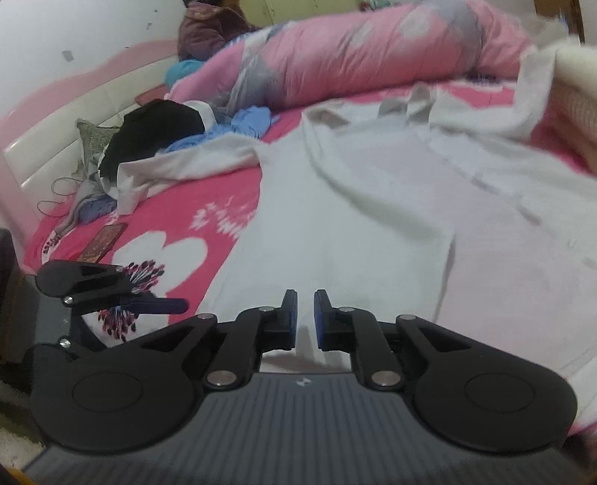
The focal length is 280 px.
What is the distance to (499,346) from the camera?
0.122 m

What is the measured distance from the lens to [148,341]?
6.5 centimetres

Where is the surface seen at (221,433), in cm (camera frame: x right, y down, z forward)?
(-1.5, 3.7, 4.0)

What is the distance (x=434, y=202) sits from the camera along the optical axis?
224 millimetres

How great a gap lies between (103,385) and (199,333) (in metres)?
0.033

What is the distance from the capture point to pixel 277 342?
86mm

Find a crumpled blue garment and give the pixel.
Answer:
[239, 123]

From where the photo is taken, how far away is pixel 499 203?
0.197 metres

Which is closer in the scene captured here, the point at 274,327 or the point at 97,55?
the point at 274,327

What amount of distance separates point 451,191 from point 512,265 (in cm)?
10.0

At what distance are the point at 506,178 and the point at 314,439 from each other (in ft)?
0.896

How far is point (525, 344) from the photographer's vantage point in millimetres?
113

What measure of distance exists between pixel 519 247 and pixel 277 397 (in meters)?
0.196

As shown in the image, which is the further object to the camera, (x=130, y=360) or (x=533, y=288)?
(x=533, y=288)

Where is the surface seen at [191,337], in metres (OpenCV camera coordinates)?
(-0.032, 0.030, 0.071)

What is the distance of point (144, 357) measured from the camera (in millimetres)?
57

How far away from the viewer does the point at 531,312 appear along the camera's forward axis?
0.122 m

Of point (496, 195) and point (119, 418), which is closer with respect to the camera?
point (119, 418)
